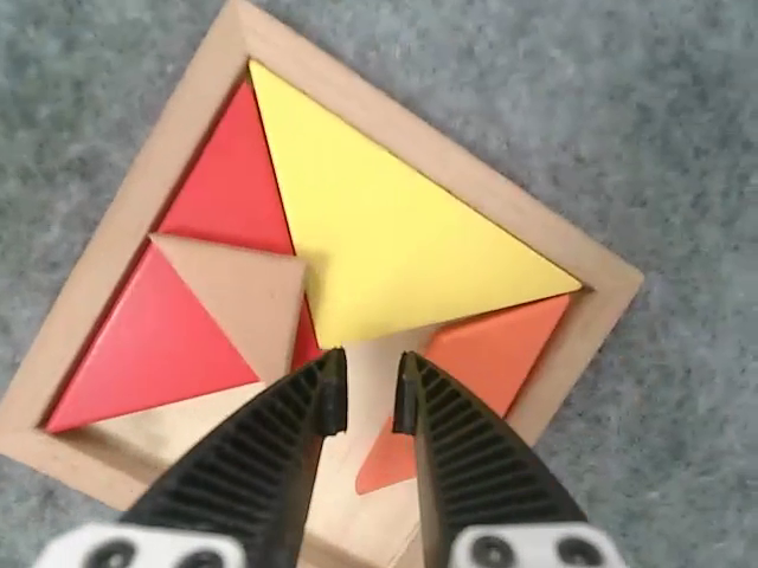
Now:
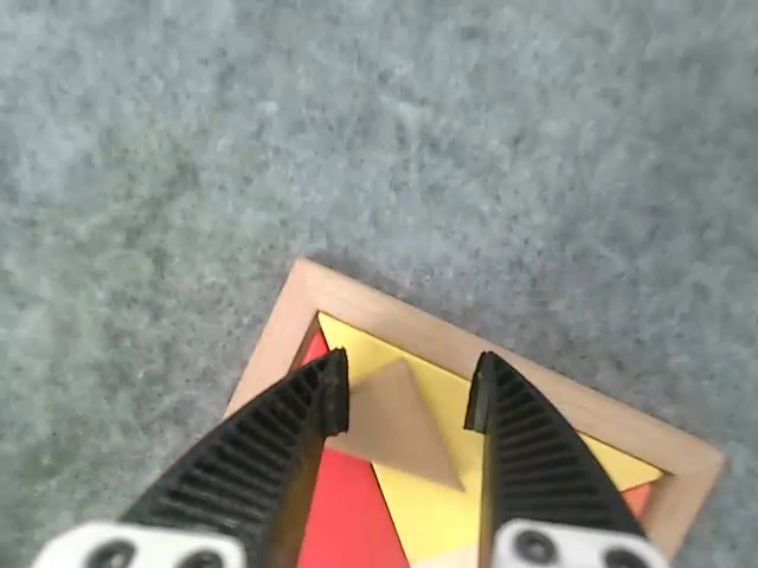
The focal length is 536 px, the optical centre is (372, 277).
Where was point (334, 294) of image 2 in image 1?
[269, 38]
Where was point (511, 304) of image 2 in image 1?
[456, 96]
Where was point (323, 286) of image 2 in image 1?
[259, 31]
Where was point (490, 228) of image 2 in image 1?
[446, 8]
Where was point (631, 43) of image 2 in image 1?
out of view
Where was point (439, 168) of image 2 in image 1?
out of view
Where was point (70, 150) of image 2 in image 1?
out of view
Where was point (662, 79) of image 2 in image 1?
out of view
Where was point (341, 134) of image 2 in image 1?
out of view
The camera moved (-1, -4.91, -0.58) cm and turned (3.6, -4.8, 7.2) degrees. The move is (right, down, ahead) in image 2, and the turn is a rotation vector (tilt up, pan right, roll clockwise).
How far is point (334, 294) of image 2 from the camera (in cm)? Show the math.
Same point in image 1: (269, 38)
Lens distortion: small
Corrected for the turn = (269, 38) rotated by (-3.6, 4.8, -7.2) degrees = (291, 92)
Shift in y = 92 - 294 = -202 px
Pixels from centre = 92 - 277 = -185 px
Depth = (focal length * move down - pixels from centre * move ahead) / shift = (536 * (-4.91) - (-185) * (-0.58)) / (-202) = (-2631.76 - 107.3) / (-202) = -2739.06 / (-202) = 13.6 cm
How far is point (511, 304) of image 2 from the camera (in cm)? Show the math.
Same point in image 1: (456, 96)
Lens distortion: small
Corrected for the turn = (456, 96) rotated by (-3.6, 4.8, -7.2) degrees = (479, 119)
Shift in y = 119 - 304 = -185 px
Pixels from centre = 119 - 277 = -158 px
Depth = (focal length * move down - pixels from centre * move ahead) / shift = (536 * (-4.91) - (-158) * (-0.58)) / (-185) = (-2631.76 - 91.64) / (-185) = -2723.4 / (-185) = 14.7 cm
